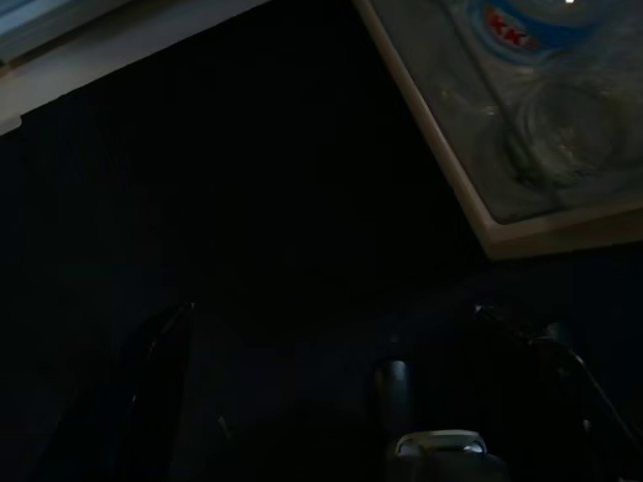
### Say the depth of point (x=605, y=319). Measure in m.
Its depth is about 0.625 m.

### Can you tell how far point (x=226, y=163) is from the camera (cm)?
Somewhere near 64.8 cm.

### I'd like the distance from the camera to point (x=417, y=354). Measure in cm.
It's roughly 61.9 cm from the lens.

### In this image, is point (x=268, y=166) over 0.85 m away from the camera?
no

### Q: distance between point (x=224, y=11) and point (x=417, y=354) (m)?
Approximately 0.513 m.

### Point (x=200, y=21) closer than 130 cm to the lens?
yes

